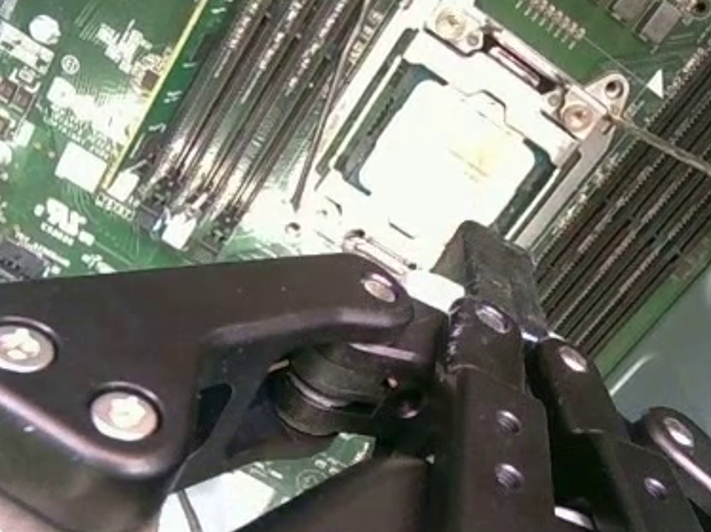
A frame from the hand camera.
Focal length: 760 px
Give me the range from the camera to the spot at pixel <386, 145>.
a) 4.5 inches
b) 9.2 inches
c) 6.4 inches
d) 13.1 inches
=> b
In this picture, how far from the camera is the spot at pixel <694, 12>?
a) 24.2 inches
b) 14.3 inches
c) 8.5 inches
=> c
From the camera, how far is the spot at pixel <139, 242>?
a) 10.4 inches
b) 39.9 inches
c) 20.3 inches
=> a
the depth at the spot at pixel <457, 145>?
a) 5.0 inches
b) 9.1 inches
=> b
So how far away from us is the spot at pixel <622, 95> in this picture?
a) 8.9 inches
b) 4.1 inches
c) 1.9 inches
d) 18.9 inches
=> a
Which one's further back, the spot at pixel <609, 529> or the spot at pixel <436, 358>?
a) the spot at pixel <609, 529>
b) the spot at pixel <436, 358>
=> b
